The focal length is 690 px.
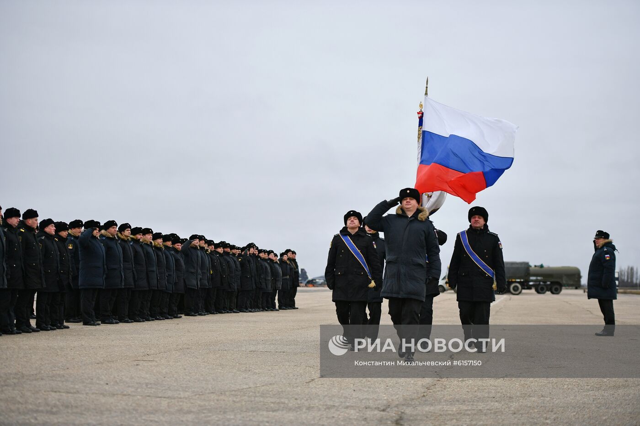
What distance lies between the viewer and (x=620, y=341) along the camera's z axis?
1180 centimetres

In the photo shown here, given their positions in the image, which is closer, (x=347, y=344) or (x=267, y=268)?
(x=347, y=344)

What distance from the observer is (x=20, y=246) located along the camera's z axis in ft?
36.6

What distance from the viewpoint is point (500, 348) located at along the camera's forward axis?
10180mm

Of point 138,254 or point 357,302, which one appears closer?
point 357,302

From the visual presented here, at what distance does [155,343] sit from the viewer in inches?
376

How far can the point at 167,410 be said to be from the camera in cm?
489

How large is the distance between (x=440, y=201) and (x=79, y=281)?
699cm

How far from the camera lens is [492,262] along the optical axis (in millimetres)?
9680

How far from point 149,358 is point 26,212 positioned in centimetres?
530

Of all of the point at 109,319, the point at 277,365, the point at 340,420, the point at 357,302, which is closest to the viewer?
the point at 340,420

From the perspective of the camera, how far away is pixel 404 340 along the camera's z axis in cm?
810

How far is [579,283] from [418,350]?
6424cm

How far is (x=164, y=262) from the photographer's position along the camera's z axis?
1616 cm

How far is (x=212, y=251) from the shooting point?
64.7 ft

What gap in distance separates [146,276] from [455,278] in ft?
26.3

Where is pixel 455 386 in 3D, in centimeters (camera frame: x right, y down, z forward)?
(127, 163, 654)

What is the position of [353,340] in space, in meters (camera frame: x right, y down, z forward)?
(0.46, 1.76, 9.57)

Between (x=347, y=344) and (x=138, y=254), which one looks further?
(x=138, y=254)

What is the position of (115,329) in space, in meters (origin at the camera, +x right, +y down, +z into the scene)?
(-3.58, 2.05, 12.20)

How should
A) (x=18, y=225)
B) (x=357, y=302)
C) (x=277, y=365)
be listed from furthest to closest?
(x=18, y=225) → (x=357, y=302) → (x=277, y=365)

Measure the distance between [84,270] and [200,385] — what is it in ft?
26.5

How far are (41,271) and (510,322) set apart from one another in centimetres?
1078
